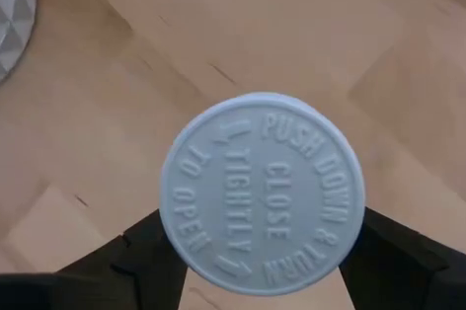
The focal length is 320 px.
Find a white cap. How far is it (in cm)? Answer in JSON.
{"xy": [263, 197], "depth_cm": 7.1}
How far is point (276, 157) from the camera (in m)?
0.069
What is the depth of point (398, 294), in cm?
6.9
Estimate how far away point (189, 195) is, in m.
0.072
